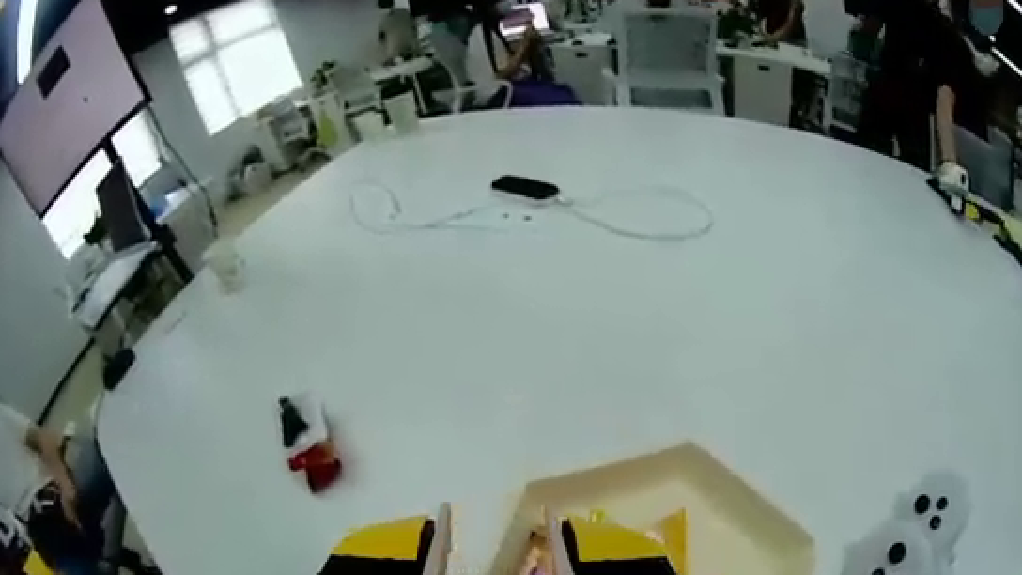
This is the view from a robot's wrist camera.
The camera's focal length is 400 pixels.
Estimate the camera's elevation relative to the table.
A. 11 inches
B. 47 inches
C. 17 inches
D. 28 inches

A. 11 inches

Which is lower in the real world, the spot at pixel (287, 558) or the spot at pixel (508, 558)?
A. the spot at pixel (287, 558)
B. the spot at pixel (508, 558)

A. the spot at pixel (287, 558)

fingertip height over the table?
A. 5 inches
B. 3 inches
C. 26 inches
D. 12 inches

A. 5 inches

